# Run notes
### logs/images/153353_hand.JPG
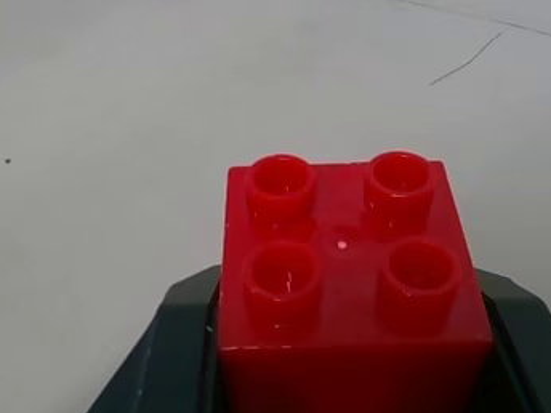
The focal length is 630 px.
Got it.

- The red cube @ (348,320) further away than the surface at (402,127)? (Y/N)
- N
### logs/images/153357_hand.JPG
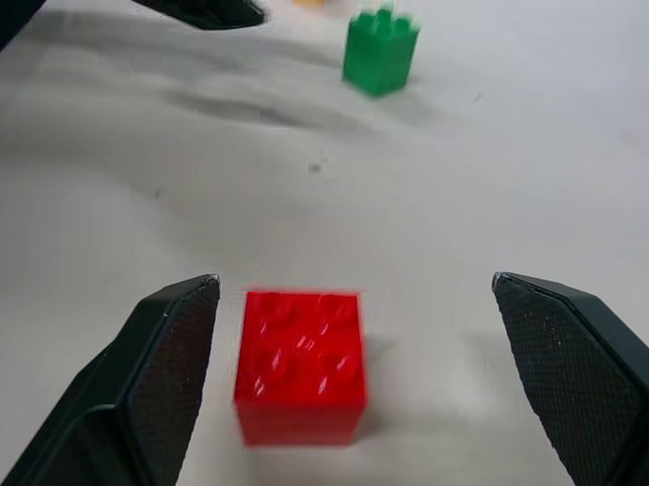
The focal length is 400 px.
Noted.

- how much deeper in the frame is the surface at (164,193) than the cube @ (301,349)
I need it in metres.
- 0.079 metres
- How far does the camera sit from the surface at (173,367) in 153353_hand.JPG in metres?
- 0.065 metres
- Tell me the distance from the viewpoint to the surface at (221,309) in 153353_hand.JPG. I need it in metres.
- 0.072 metres
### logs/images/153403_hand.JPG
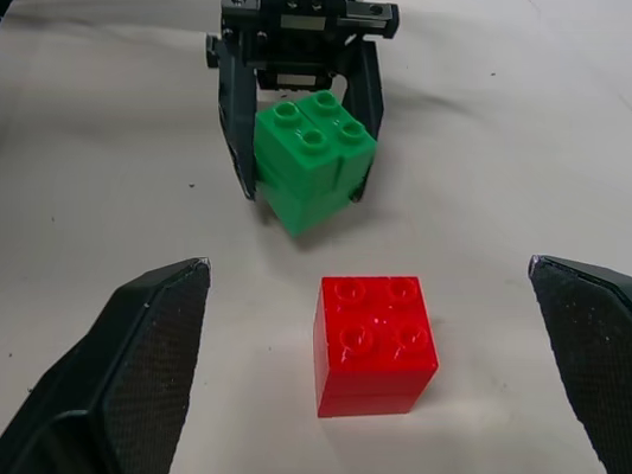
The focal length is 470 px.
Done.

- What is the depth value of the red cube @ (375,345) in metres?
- 0.135 metres
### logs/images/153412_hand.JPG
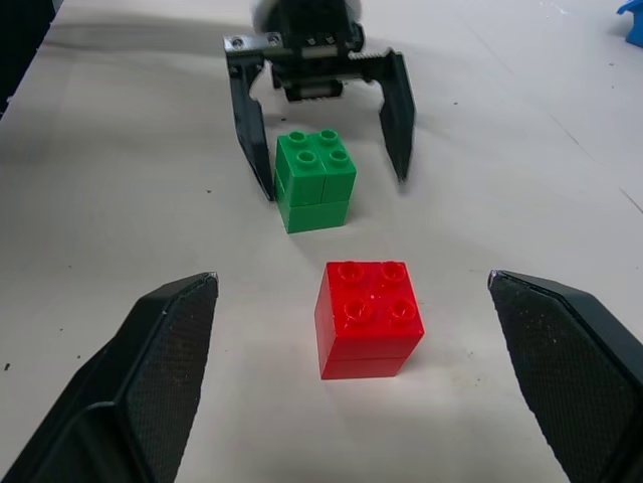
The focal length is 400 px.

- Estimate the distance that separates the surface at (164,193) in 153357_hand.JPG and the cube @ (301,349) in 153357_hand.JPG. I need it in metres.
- 0.114 metres
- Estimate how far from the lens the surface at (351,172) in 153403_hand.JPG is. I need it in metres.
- 0.177 metres
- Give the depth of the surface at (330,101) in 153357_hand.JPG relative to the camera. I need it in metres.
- 0.242 metres
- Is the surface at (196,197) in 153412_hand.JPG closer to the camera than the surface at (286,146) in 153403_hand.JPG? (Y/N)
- N
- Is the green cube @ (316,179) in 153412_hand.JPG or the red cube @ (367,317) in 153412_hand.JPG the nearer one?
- the red cube
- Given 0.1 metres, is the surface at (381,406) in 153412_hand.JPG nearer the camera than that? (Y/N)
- N
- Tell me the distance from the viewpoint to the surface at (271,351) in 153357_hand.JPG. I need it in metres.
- 0.100 metres
